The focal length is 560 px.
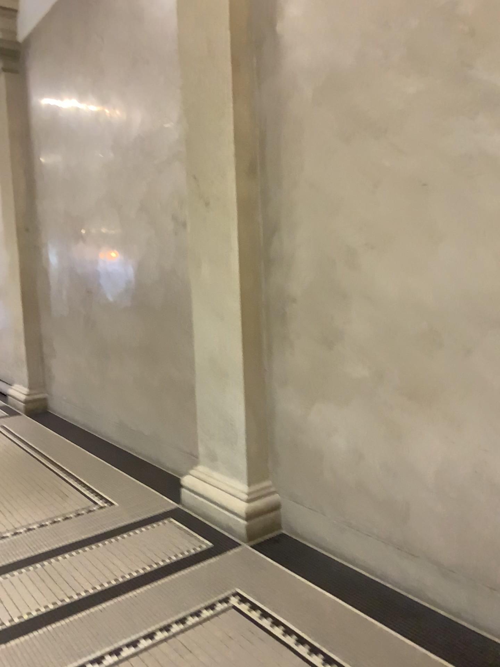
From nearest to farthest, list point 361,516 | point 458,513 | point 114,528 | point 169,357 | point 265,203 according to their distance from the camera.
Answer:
point 458,513 → point 361,516 → point 265,203 → point 114,528 → point 169,357

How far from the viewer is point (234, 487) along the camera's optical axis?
3.38m

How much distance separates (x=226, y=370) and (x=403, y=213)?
4.68 feet

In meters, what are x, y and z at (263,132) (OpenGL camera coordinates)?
(0.07, 1.14, -3.18)

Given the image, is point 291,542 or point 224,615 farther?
point 291,542

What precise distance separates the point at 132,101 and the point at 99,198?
0.98 metres

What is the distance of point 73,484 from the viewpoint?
4.23 meters

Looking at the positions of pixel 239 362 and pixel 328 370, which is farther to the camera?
pixel 239 362

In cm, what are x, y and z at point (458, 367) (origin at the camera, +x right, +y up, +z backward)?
(87, -15, -233)

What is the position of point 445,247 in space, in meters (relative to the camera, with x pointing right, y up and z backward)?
(0.81, 0.35, -2.33)

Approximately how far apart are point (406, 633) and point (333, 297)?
156 cm

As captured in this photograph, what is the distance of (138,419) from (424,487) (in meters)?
2.91

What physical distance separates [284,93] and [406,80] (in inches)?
32.0

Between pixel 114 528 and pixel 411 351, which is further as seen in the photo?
pixel 114 528

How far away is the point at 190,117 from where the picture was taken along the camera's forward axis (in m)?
3.43

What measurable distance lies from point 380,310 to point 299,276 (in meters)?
0.58

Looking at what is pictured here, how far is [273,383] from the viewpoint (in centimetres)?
333

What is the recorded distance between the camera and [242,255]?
3182 millimetres

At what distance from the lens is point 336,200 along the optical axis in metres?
2.78

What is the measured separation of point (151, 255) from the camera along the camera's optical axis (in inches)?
171

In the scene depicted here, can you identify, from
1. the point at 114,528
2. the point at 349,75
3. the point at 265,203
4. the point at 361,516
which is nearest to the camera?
the point at 349,75

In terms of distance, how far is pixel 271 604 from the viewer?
261 cm

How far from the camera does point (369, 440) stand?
2758mm
